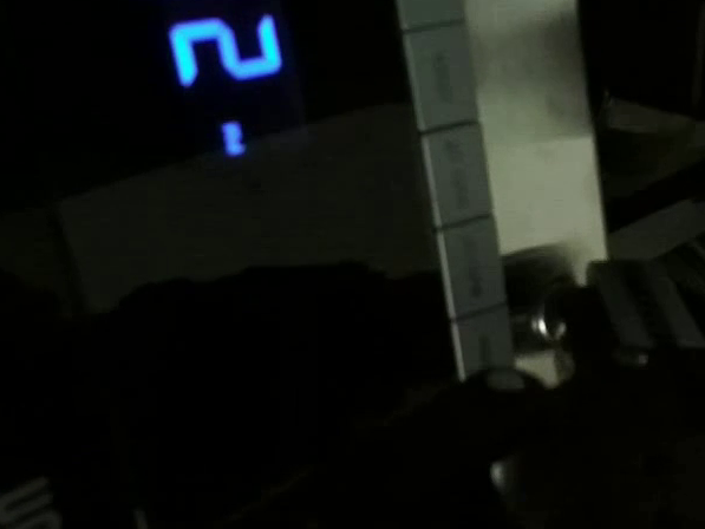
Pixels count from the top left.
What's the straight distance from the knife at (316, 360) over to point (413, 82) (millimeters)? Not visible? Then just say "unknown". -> unknown
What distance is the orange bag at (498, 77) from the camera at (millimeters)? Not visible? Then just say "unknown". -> unknown
